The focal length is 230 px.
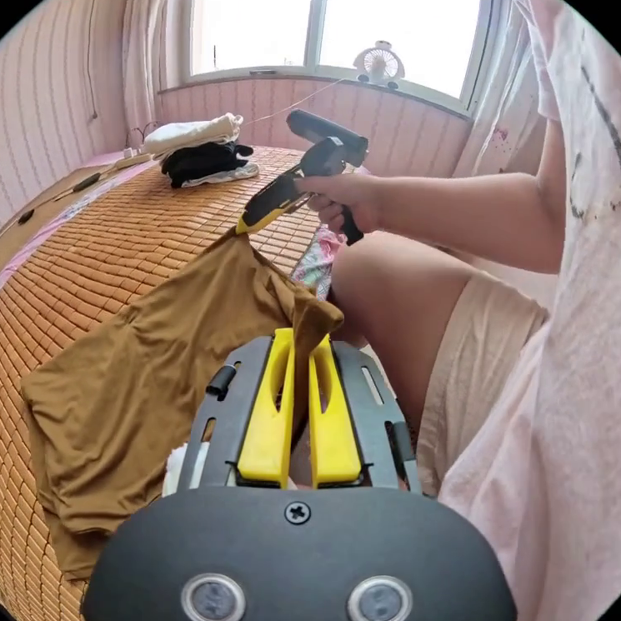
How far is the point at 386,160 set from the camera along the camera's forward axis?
1.28 meters

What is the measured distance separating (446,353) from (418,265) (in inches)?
4.79

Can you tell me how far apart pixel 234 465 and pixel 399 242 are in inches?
13.64

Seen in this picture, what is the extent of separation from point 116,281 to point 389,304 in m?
0.47

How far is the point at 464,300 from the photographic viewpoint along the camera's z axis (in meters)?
0.22

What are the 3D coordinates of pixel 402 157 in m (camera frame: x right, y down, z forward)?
(0.565, -0.958, 1.226)

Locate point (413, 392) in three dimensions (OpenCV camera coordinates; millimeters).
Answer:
(118, 92, 243)

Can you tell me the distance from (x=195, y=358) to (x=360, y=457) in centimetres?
26.5

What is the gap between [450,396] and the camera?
7.71 inches

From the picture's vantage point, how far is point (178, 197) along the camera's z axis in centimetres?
57.0

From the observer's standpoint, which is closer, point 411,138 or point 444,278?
point 444,278

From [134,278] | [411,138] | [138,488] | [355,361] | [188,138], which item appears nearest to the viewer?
[355,361]

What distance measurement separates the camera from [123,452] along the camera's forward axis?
0.18m

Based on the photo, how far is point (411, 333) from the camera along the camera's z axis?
25.8 cm

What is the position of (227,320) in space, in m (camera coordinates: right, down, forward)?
(-0.109, 0.012, 0.299)

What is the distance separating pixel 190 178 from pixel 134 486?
774 millimetres

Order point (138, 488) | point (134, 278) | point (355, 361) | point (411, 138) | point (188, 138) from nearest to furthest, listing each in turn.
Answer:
1. point (355, 361)
2. point (138, 488)
3. point (134, 278)
4. point (188, 138)
5. point (411, 138)

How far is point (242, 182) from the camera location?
0.64 meters

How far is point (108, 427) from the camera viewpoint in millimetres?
186

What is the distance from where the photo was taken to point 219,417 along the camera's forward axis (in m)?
0.07

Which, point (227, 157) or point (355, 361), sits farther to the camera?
point (227, 157)

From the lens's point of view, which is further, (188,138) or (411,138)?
(411,138)

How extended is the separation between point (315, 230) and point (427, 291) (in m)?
0.30
